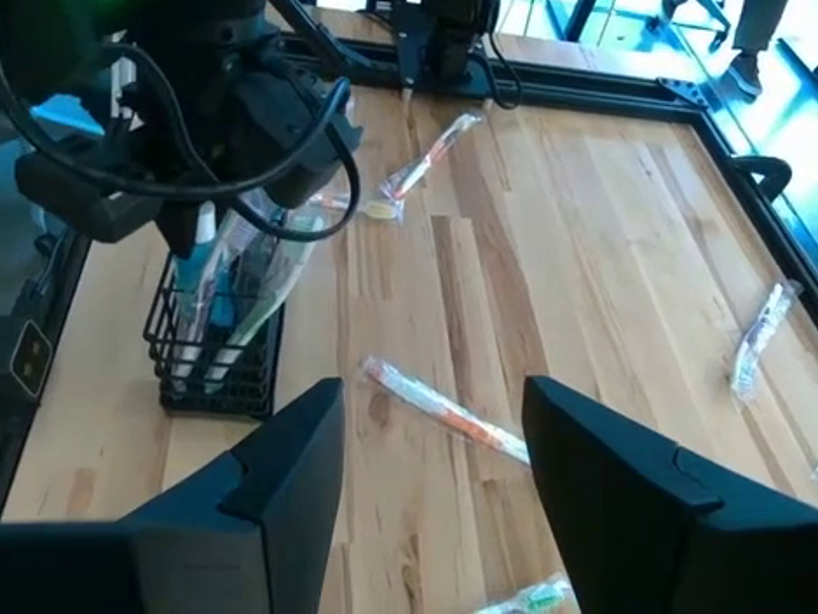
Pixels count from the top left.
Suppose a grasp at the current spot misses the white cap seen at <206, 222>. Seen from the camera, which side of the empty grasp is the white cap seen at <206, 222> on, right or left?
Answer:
Left
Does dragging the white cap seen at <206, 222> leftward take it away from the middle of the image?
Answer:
Yes
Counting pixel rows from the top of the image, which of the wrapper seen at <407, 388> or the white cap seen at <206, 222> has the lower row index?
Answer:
The white cap
